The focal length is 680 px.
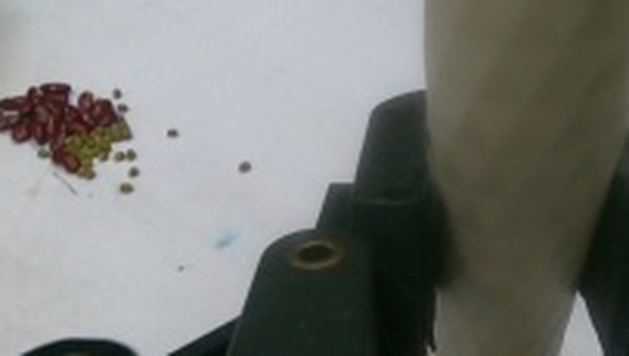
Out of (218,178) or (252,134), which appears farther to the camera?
(252,134)

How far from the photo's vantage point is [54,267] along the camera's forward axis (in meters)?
0.306

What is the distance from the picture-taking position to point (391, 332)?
83 millimetres

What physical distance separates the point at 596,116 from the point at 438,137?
1.9 cm

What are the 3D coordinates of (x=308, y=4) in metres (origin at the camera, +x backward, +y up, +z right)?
(-0.474, 0.122, -0.003)

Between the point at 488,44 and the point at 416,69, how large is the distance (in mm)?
360

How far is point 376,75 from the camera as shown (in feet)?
1.344

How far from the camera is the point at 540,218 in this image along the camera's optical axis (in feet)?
0.255

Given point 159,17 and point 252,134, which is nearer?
point 252,134

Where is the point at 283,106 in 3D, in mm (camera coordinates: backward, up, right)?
(-387, 40, -16)

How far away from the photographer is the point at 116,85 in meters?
0.403

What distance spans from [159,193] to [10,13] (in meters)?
0.204

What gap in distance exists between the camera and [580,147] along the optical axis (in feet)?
0.230

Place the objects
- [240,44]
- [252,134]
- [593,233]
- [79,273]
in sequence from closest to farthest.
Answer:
[593,233]
[79,273]
[252,134]
[240,44]

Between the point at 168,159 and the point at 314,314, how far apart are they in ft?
0.985

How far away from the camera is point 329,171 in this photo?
13.66 inches

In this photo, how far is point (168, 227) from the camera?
32.2cm
